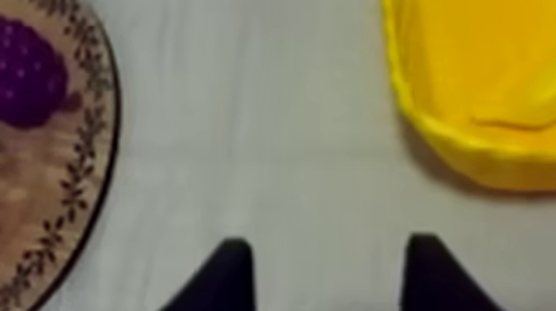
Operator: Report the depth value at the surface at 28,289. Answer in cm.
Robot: About 40.3 cm.
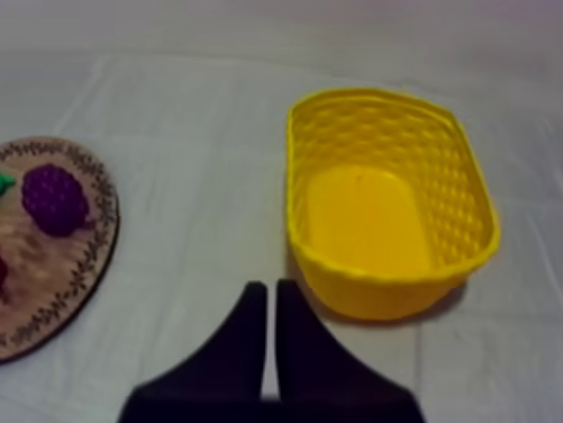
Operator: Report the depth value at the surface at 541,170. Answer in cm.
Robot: About 52.6 cm.
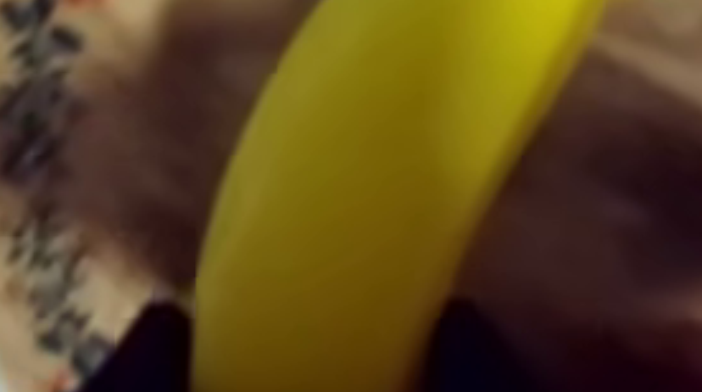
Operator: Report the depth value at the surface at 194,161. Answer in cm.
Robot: About 18.6 cm.
